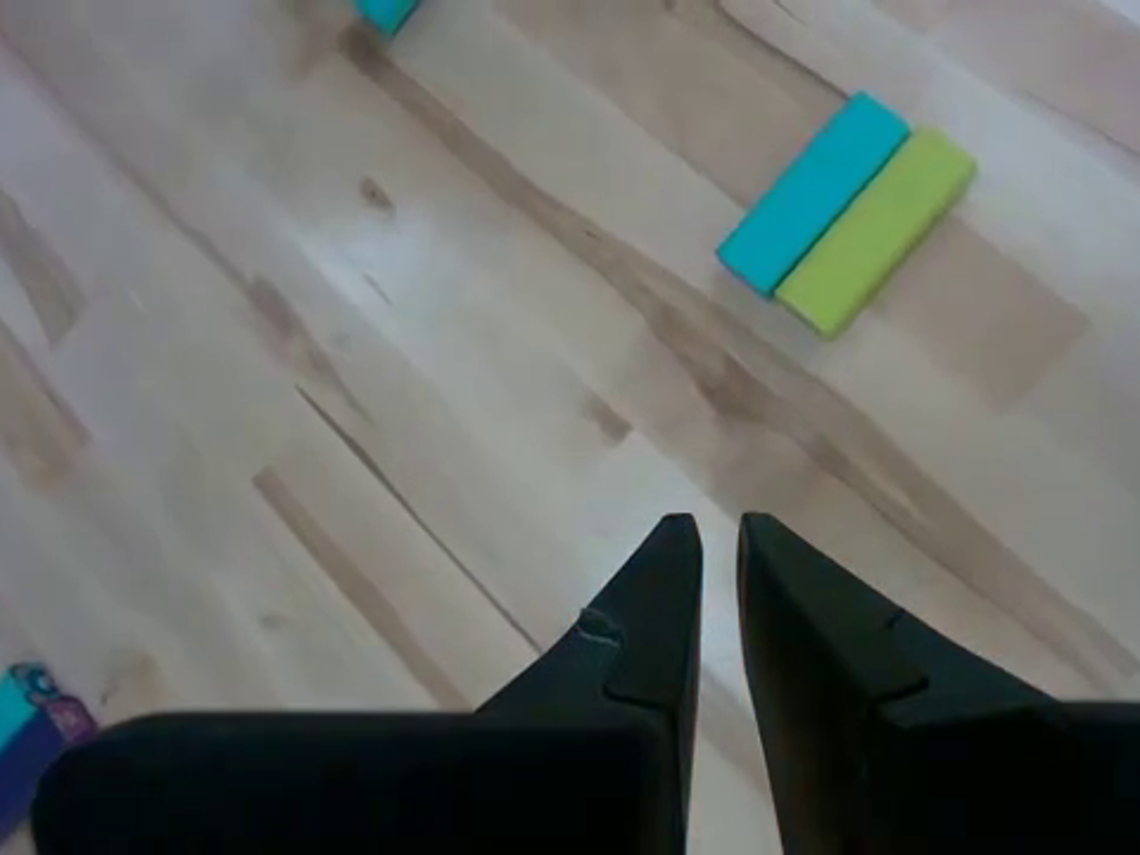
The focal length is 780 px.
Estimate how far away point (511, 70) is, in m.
0.320
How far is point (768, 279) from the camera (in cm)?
27.0
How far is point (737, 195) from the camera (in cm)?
29.0
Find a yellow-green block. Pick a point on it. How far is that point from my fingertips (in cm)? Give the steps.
Where the fingertips would meet: pixel (733, 553), depth ~ 10.9 cm
Yellow-green block: pixel (913, 191), depth ~ 26.1 cm
Ahead = object depth - fingertip depth = 26.1 - 10.9 = 15.2 cm
Right of the fingertips ~ 7.6 cm
Down from the fingertips ~ -9.6 cm
Distance = sqrt(ahead**2 + right**2 + down**2) = sqrt(15.2**2 + 7.6**2 + (-9.6)**2) = 19.5 cm
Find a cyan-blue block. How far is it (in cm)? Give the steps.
Location: (865, 131)
Edge pixels: (739, 277), (884, 110)
Size in the image = sqrt((884 - 739)**2 + (277 - 110)**2) = 221 px
Real size ~ 7.6 cm
Depth = focal length * real size / size in the image = 780 * 7.6 / 221 = 26.8 cm
